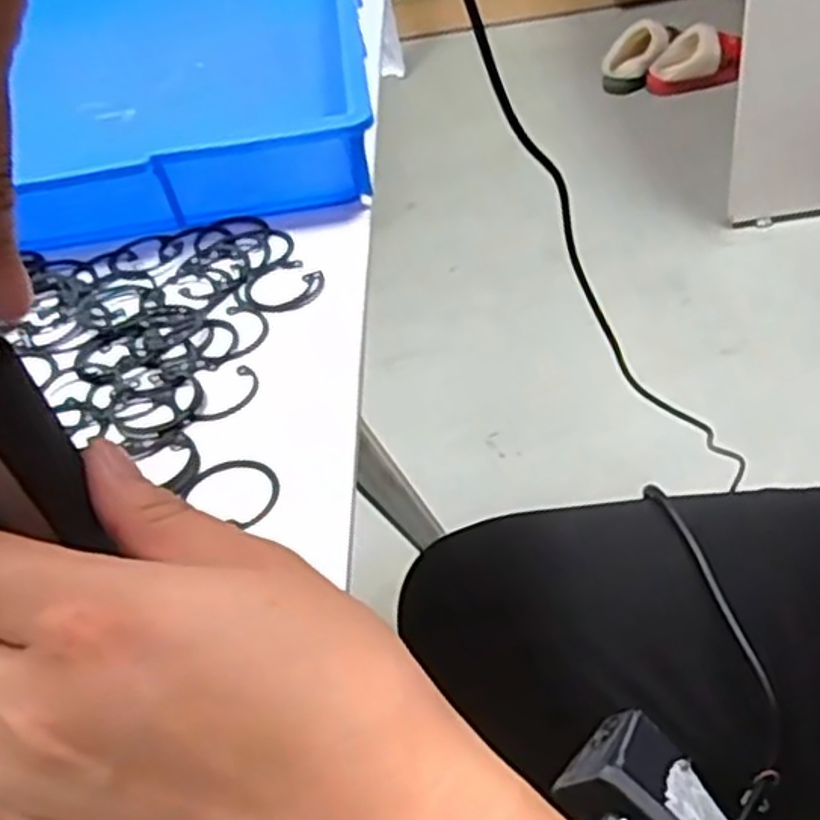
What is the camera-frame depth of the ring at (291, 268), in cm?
41.8
